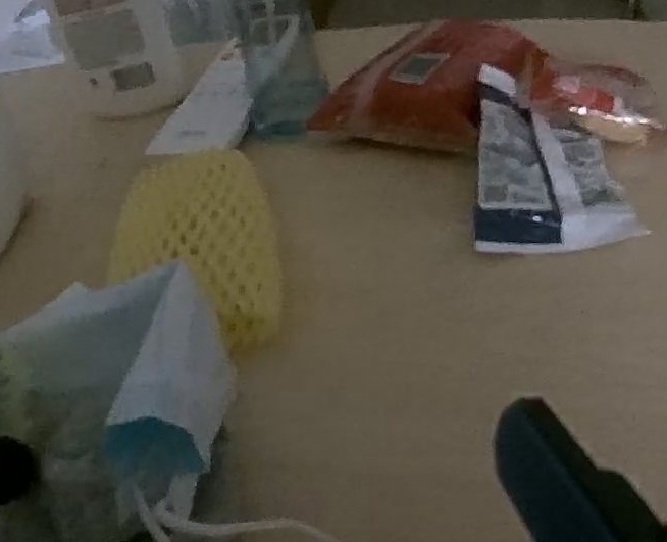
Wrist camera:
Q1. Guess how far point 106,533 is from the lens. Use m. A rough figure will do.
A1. 0.15

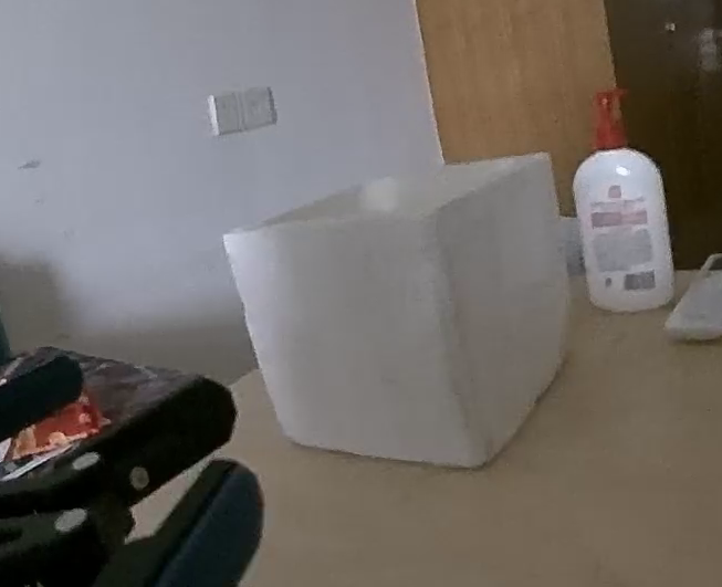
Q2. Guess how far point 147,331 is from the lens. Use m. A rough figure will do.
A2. 1.31

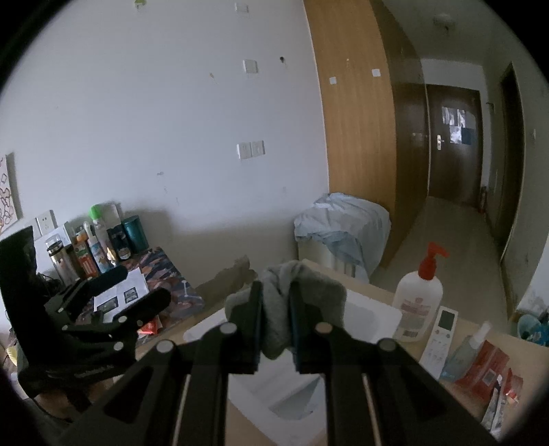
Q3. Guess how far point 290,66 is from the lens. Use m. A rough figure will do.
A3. 1.12

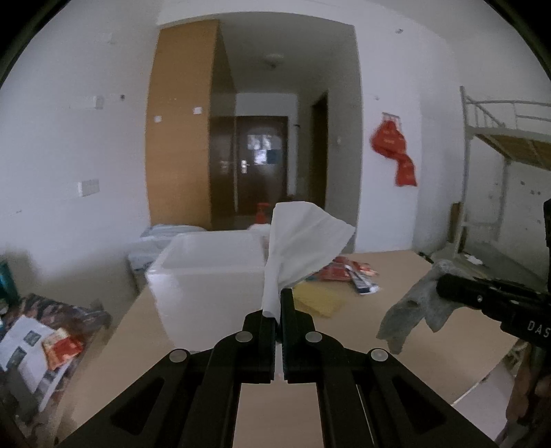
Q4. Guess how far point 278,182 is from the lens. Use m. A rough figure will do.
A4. 4.11

